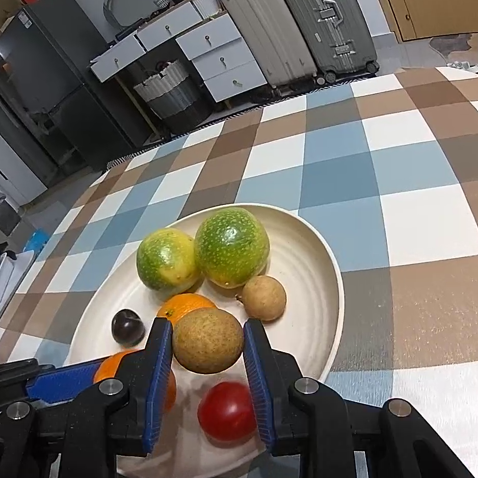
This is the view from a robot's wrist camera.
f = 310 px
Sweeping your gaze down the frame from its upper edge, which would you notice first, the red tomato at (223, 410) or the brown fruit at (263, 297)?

the brown fruit

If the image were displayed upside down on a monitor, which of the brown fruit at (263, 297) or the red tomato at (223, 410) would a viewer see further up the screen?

the red tomato

